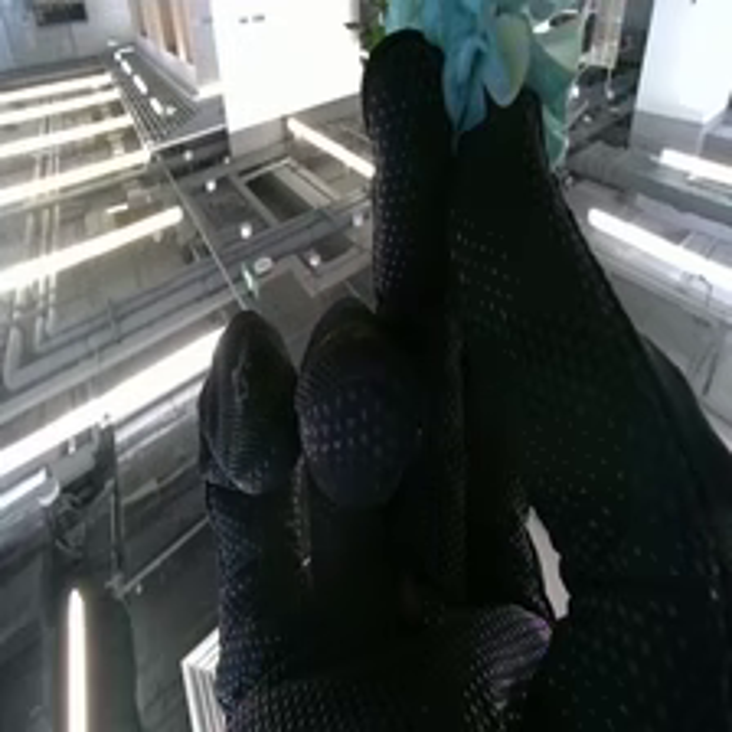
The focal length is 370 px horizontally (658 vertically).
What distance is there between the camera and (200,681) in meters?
1.906

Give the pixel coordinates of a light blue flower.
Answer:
[475,50]
